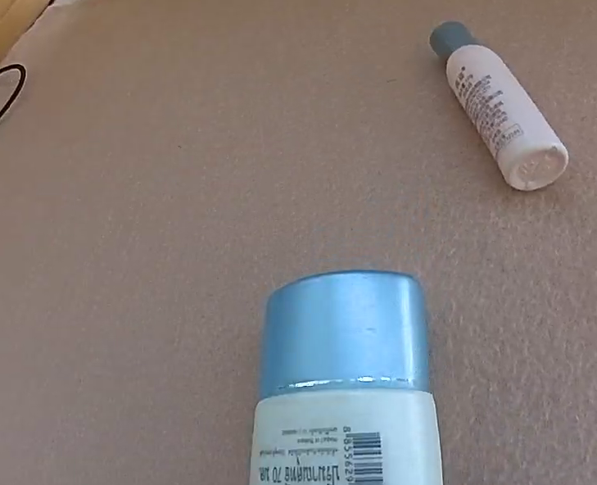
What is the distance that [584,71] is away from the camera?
0.158m

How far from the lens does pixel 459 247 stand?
0.470 feet

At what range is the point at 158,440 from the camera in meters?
0.153

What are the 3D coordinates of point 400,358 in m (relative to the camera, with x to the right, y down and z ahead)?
(0.022, 0.025, 0.107)

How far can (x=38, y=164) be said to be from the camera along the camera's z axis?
269mm

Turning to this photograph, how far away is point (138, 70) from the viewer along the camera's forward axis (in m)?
0.267

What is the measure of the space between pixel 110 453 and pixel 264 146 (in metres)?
0.126

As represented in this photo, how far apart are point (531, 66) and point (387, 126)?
0.059 metres

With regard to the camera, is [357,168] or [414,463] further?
[357,168]

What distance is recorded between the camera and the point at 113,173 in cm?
22.8

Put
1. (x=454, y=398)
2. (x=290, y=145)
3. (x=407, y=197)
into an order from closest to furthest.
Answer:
(x=454, y=398) → (x=407, y=197) → (x=290, y=145)

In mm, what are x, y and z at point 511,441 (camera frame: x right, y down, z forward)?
(54, 48, 112)

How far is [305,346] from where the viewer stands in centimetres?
11.1

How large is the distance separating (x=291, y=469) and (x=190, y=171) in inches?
5.42

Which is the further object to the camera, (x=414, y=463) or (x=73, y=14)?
(x=73, y=14)

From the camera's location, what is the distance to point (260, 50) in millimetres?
228

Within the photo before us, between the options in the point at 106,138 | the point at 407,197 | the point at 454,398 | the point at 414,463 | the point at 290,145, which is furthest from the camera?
the point at 106,138

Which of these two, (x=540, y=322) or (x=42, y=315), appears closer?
(x=540, y=322)

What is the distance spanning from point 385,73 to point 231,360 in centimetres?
12.2

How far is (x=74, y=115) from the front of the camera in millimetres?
276

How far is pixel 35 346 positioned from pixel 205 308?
0.093 metres

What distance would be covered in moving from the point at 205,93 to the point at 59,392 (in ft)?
0.473

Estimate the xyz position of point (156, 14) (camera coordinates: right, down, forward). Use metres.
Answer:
(-0.091, -0.153, 0.297)
